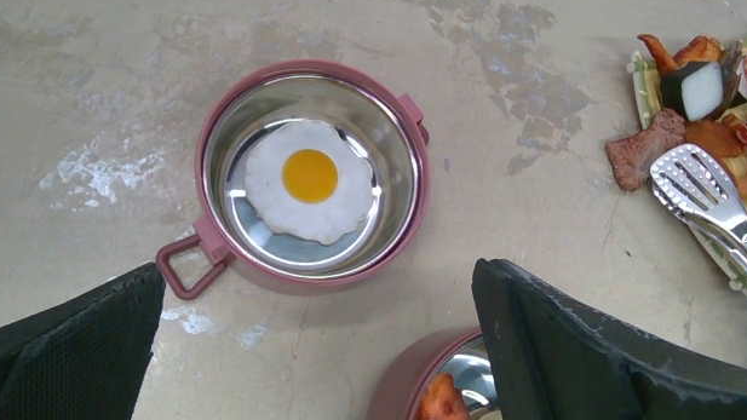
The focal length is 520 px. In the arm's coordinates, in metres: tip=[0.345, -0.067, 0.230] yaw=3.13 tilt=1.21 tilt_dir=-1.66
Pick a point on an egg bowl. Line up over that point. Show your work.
Egg bowl: at (296, 92)
Spot straight below the gripper: (274, 330)
Offset right in the picture ≈ 0.002 m
Offset up in the picture ≈ 0.153 m
Picture right, in the arm's axes = (cos(yaw), sin(yaw)) = (cos(3.13), sin(3.13)) = (-1.000, 0.012)
Picture up, in the arm's axes = (-sin(yaw), cos(yaw)) = (-0.012, -1.000)
Move = offset right × picture right + offset up × picture up = 0.002 × (-1.000, 0.012) + 0.153 × (-0.012, -1.000) = (-0.004, -0.153) m
New position = tip + move = (0.345, -0.067) + (-0.004, -0.153) = (0.341, -0.220) m
Distance to move = √((-0.004)² + (-0.153)²) = 0.153 m
Already lined up (within 0.02 m)? 0.153 ≥ 0.02, so no
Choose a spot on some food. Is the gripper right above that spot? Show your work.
Food: at (635, 150)
Spot straight below the gripper: (274, 330)
Offset right in the picture ≈ 0.295 m
Offset up in the picture ≈ 0.152 m
Picture right, in the arm's axes = (cos(yaw), sin(yaw)) = (cos(3.13), sin(3.13)) = (-1.000, 0.012)
Picture up, in the arm's axes = (-sin(yaw), cos(yaw)) = (-0.012, -1.000)
Move = offset right × picture right + offset up × picture up = 0.295 × (-1.000, 0.012) + 0.152 × (-0.012, -1.000) = (-0.297, -0.148) m
New position = tip + move = (0.345, -0.067) + (-0.297, -0.148) = (0.048, -0.215) m
Distance to move = √((-0.297)² + (-0.148)²) = 0.332 m
Lined up (within 0.02 m)? 0.332 ≥ 0.02, so no
